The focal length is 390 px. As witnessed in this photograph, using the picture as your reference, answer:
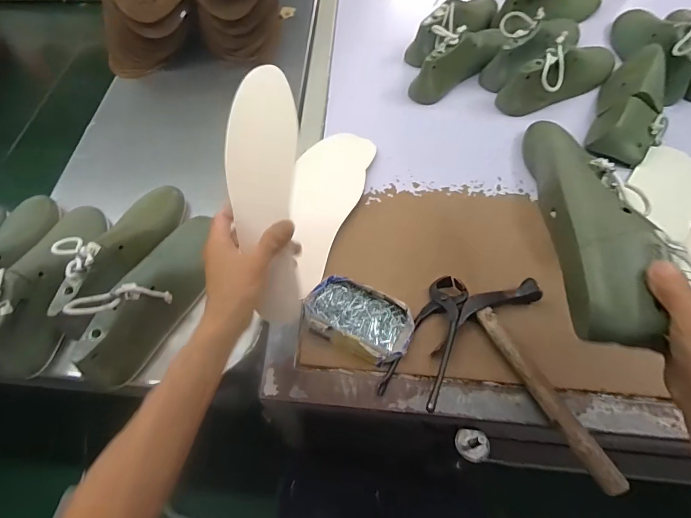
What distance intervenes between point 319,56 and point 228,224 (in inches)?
22.39

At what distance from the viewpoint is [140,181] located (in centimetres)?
60.6

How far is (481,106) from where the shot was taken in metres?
0.730

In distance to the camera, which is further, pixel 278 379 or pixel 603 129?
pixel 603 129

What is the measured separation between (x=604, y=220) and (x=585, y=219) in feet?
0.064

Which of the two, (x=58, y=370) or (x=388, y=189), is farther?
(x=388, y=189)

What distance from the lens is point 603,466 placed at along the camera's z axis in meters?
0.412

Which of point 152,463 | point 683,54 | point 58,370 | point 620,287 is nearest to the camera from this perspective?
point 152,463

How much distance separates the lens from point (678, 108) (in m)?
0.812

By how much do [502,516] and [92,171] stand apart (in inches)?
37.81

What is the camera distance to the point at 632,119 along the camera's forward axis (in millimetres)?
644

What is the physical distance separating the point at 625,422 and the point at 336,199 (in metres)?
0.423

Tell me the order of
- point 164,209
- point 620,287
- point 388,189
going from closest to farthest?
point 620,287, point 164,209, point 388,189

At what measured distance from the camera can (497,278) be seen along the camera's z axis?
527 millimetres

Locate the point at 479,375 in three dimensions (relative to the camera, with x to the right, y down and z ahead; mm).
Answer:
(155, 137, 482)

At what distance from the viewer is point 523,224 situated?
58.7cm

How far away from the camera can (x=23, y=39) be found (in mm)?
1024

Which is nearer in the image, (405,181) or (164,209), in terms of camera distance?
(164,209)

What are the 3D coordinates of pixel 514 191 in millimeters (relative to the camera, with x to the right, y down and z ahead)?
(251, -102, 625)

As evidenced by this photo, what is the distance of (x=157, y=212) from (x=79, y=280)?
0.473 ft

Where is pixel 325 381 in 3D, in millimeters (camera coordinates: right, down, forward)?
(-26, 144, 458)

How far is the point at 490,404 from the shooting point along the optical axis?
45.5 centimetres

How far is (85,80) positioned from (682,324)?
1077mm
